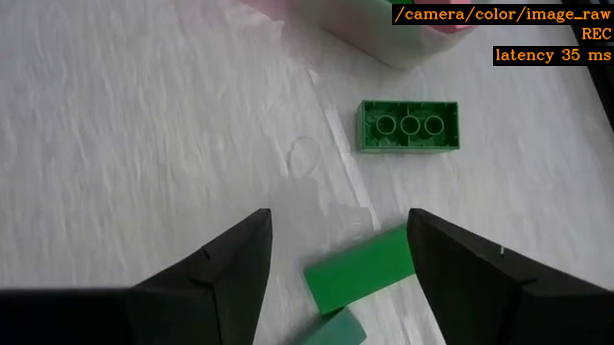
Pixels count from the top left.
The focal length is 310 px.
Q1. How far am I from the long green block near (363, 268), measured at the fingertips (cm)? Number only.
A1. 10.6

